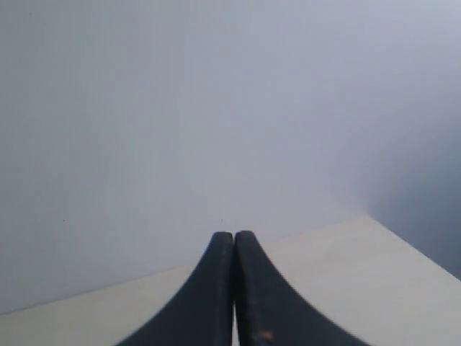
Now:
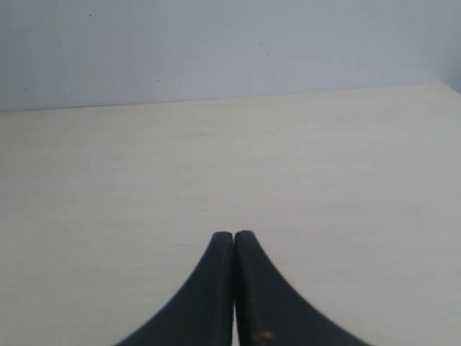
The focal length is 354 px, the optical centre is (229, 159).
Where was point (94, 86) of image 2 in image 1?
[68, 277]
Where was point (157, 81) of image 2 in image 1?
[126, 260]
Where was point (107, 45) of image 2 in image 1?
[79, 240]
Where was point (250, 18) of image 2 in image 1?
[199, 197]
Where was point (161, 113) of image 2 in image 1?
[133, 292]
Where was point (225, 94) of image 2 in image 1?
[189, 259]
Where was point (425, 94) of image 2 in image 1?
[354, 229]
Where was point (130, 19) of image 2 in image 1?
[98, 216]
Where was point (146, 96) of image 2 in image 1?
[117, 275]
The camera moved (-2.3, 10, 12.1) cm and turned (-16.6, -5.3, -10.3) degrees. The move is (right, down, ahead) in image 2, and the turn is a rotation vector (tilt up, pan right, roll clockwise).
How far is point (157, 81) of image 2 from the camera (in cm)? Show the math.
Match in image 1: (126, 260)
Lens distortion: small
With the camera's turn undone = (126, 260) rotated by (16.6, 5.3, 10.3) degrees = (157, 138)
Parallax in y = 138 - 81 = 57 px
Pixels from centre = 138 - 159 = -21 px
Depth = (focal length × move down - pixels from centre × move ahead) / parallax = (354 × 10 - (-21) × 12.1) / 57 = (3540 - (-254.1)) / 57 = 3794.1 / 57 = 66.6 cm
